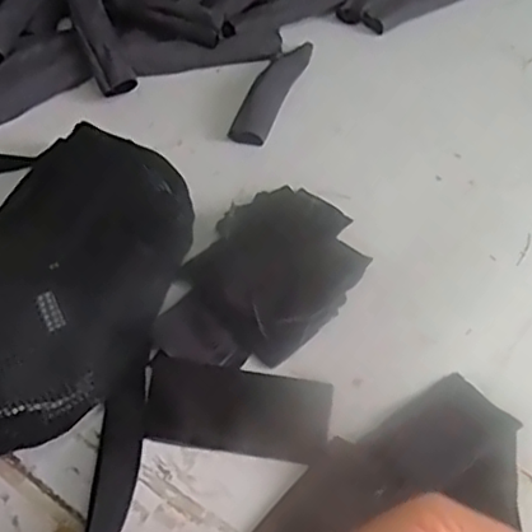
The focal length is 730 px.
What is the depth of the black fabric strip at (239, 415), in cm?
45.8
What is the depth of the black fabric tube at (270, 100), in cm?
62.9
